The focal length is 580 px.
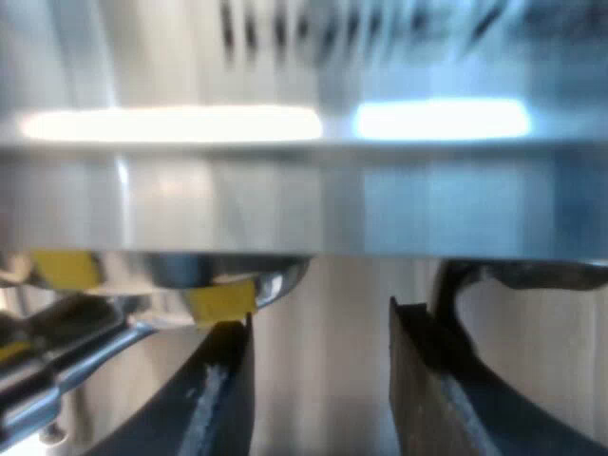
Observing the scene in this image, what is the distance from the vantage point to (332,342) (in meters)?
0.221

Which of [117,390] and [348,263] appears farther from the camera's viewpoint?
[117,390]

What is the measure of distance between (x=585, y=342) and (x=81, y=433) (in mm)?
206

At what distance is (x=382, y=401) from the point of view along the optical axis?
226 mm

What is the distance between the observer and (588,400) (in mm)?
212

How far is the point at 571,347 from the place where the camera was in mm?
205

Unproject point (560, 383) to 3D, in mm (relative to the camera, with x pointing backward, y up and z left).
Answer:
(-211, -52, -90)

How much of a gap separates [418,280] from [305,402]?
70 mm

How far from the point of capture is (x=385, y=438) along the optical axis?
23.2cm

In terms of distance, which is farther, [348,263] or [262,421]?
[262,421]

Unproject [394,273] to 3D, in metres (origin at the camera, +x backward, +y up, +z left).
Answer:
(-0.206, -0.012, -0.029)

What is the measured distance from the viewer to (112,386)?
0.242m

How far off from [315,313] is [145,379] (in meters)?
0.078

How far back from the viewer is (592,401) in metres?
0.212

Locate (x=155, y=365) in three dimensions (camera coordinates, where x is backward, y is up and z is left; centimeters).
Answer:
(-23.5, -5.1, 6.3)

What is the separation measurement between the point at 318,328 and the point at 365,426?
1.82 inches

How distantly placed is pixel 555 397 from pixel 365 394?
0.069 meters

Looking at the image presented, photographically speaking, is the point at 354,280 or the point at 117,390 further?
the point at 117,390

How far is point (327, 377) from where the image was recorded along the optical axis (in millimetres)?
227

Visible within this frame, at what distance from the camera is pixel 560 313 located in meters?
0.201

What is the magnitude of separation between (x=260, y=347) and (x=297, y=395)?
2.5 cm
